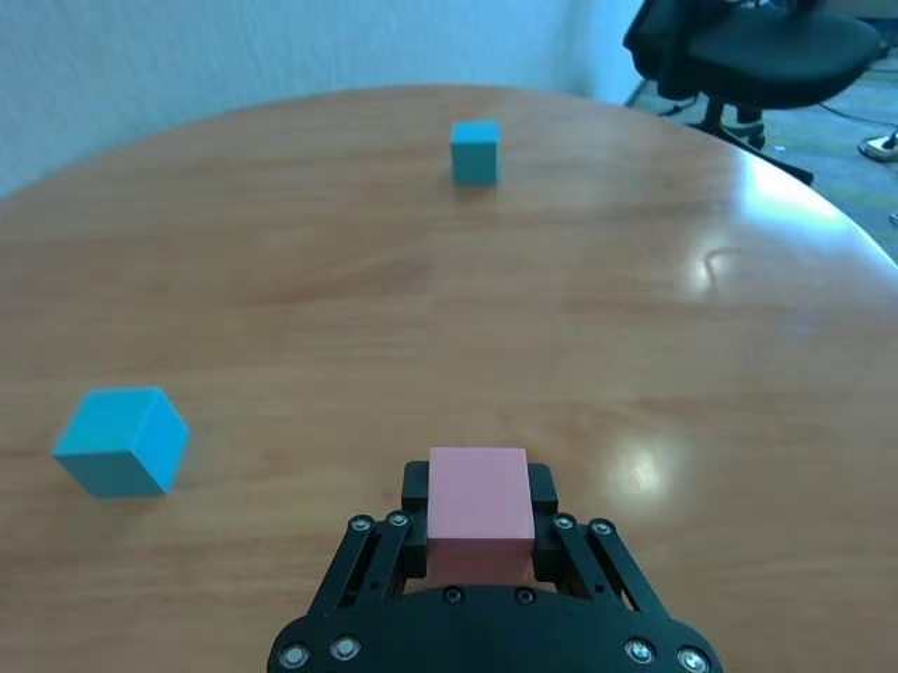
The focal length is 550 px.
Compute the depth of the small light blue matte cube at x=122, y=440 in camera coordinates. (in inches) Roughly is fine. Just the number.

8

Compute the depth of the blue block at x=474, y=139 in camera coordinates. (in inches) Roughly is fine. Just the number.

14

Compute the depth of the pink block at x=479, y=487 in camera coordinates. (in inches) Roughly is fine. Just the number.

6

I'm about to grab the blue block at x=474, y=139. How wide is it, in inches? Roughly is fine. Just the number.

1

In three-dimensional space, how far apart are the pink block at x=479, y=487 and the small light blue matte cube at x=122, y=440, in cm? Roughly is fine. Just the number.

13

